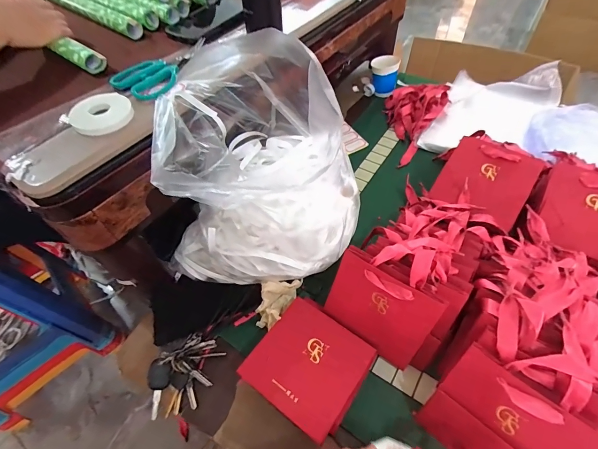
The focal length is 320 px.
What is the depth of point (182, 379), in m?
0.456
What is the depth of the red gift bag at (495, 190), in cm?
56.9
